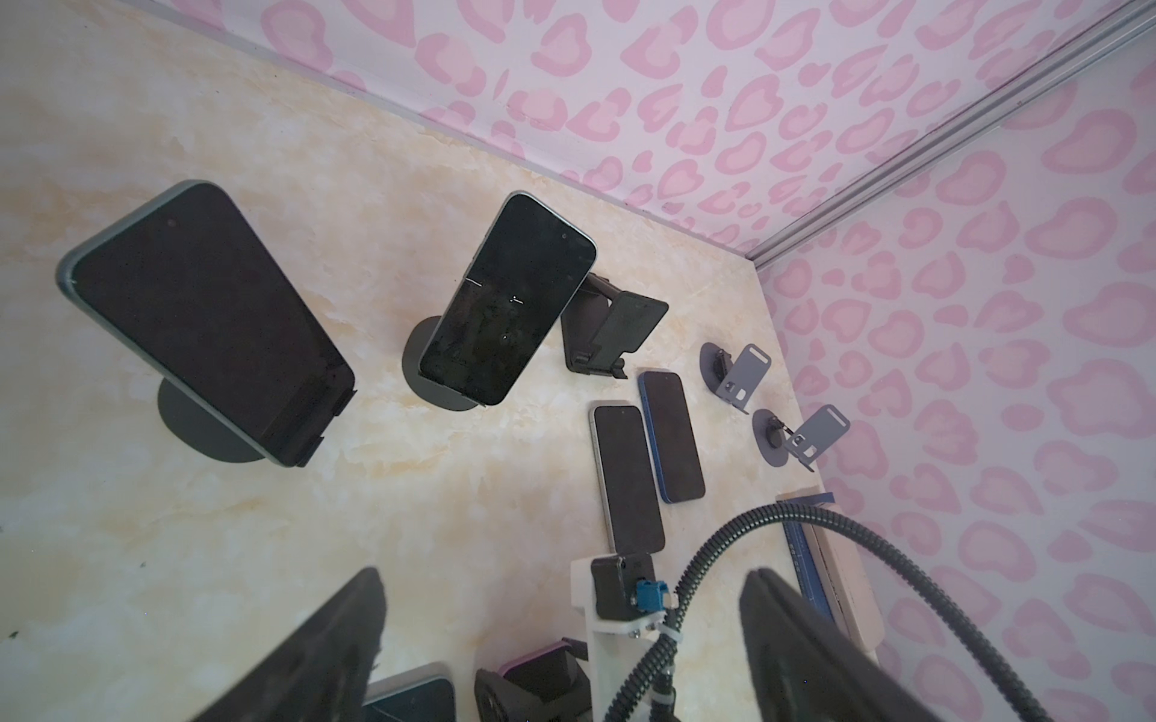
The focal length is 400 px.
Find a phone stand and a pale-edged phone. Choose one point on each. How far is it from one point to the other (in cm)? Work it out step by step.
Phone stand: pixel (612, 319), depth ≈ 39.9 cm
Pale-edged phone: pixel (636, 532), depth ≈ 40.9 cm
Offset in the image plane ≈ 20.3 cm
Depth offset = 40.9 - 39.9 = 1.0 cm
Straight-line distance = √(offset in the image plane² + depth offset²) = √(20.3² + 1.0²) = 20.3 cm
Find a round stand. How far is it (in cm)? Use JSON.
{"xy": [190, 422], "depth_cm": 25.6}
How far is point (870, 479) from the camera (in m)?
0.66
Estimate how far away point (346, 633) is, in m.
0.08
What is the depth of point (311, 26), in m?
0.38
